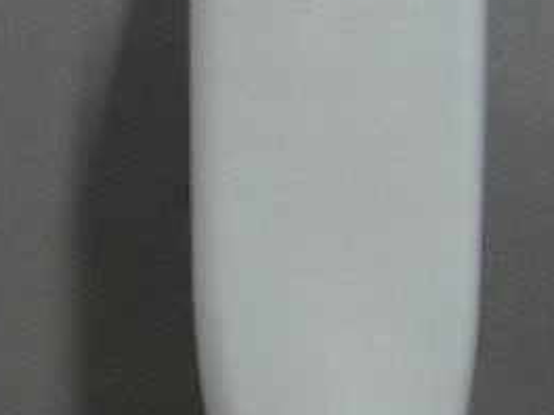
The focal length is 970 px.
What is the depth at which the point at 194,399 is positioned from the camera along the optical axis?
218 mm

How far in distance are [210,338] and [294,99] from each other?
0.03m

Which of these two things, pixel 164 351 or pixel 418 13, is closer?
pixel 418 13

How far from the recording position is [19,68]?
0.23m

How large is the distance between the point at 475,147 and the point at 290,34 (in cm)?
2.8

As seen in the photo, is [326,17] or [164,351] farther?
[164,351]

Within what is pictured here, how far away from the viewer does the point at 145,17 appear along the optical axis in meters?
0.23

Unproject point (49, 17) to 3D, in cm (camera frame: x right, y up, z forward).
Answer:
(-5.3, 4.4, 22.6)

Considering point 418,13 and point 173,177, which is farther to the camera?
point 173,177

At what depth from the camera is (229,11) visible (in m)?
0.12

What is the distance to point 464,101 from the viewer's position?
4.92 inches

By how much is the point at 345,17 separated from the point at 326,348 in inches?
1.61

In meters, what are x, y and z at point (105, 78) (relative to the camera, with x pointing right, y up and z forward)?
(-0.039, 0.030, 0.224)

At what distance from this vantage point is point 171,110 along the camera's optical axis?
224 mm

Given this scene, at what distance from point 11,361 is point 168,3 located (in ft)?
0.30

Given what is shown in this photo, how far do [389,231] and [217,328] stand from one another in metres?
0.03

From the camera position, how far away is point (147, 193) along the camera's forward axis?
0.22 metres

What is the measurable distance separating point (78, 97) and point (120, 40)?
1.6cm

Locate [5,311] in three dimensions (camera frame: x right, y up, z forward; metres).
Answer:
(-0.062, -0.024, 0.220)

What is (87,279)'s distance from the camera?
220mm

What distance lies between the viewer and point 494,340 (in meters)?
0.22
